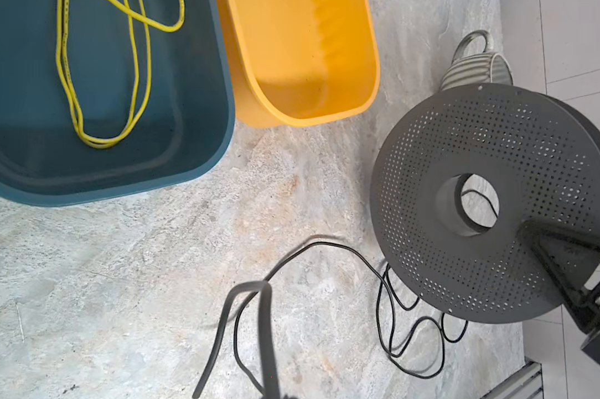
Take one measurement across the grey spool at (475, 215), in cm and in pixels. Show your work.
Actual size ≈ 20.0 cm
Endpoints: (415, 292), (564, 103)
Size in pixels = sqrt((564 - 415)^2 + (292 - 103)^2) = 241 px
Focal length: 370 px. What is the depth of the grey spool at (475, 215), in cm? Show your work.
Distance = focal length * actual size / size in pixels = 370 * 20.0 / 241 = 30.7 cm
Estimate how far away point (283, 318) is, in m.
0.360
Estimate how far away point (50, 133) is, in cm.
24.6
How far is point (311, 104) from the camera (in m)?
0.390
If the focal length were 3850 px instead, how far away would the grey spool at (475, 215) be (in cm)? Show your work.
Distance = focal length * actual size / size in pixels = 3850 * 20.0 / 241 = 319.5 cm
